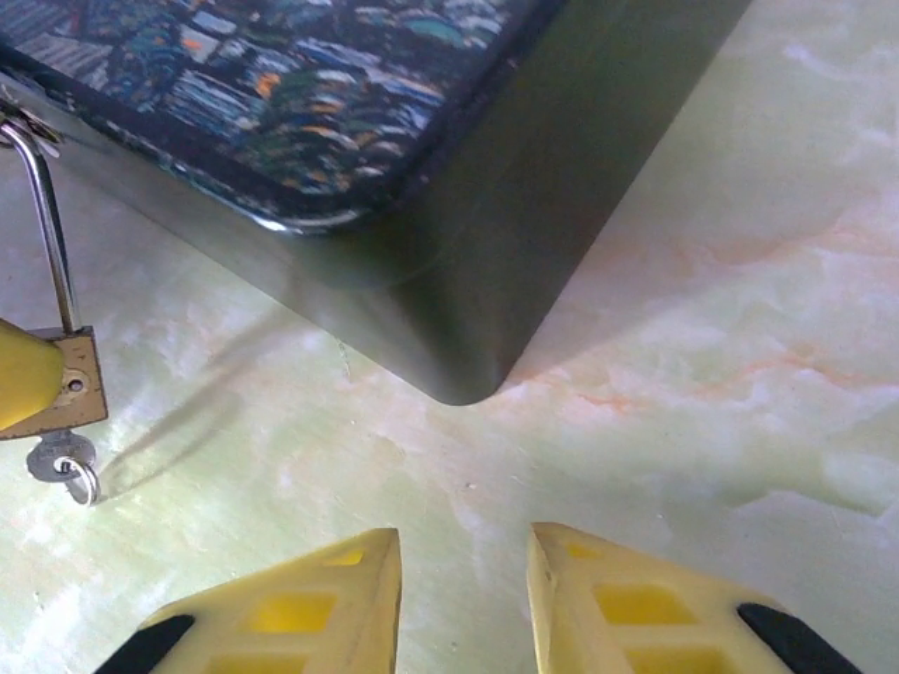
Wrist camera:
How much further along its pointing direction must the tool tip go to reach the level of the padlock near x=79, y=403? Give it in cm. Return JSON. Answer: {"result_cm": 5.5}
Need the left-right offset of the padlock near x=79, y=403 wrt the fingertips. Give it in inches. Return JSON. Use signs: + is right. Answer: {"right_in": -4.0}
